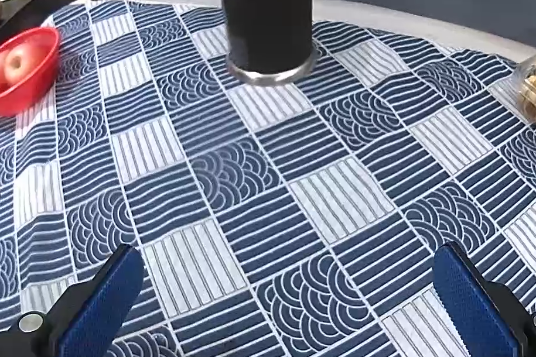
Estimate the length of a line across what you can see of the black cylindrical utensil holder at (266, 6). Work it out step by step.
True size: about 9.6 cm
Edge pixels: (224, 12), (311, 2)
Size in the image = sqrt((311 - 224)^2 + (12 - 2)^2) = 88 px
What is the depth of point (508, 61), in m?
0.443
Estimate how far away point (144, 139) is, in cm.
37.9
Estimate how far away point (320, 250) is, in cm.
29.2
